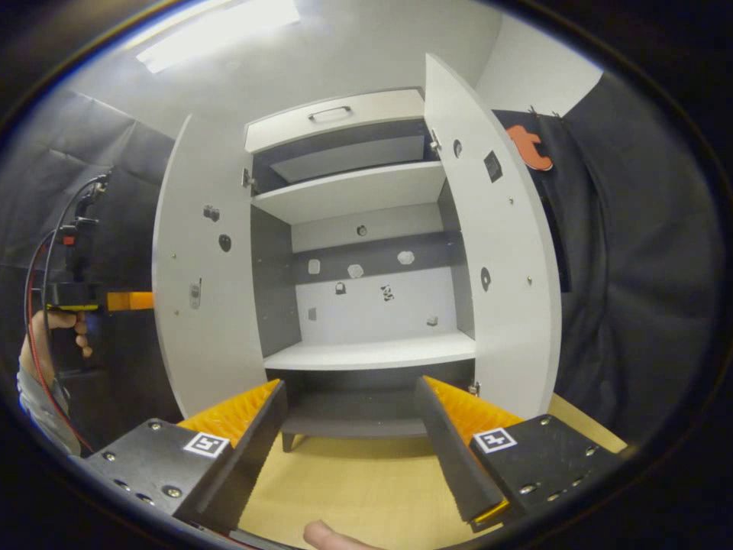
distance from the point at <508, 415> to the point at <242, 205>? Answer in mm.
631 millimeters
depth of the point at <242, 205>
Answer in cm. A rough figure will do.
Around 52 centimeters.
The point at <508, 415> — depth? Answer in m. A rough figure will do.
Roughly 0.09 meters.
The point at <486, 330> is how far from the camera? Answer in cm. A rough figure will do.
Roughly 35 centimeters from the viewpoint.
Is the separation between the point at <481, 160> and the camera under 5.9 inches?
No
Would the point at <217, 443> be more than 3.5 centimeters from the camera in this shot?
Yes
